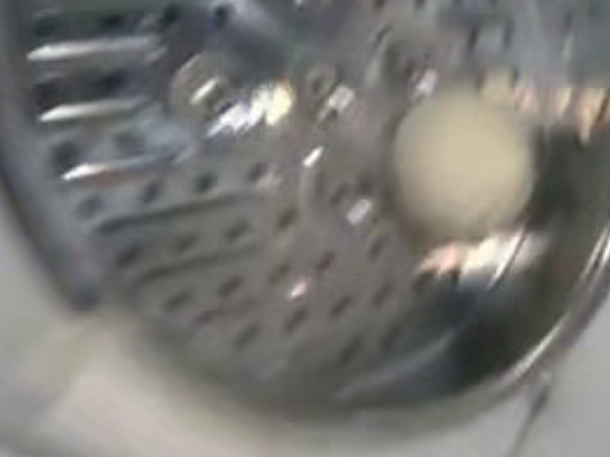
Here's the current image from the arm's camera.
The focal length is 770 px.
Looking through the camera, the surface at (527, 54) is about 41 cm away.
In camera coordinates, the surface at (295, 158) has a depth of 35 cm.
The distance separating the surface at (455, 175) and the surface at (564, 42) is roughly 11 cm.
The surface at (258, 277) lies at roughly 35 cm from the camera.
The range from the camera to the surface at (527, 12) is 41 cm.
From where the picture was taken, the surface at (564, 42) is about 40 cm away.
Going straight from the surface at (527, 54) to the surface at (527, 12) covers 2 cm.
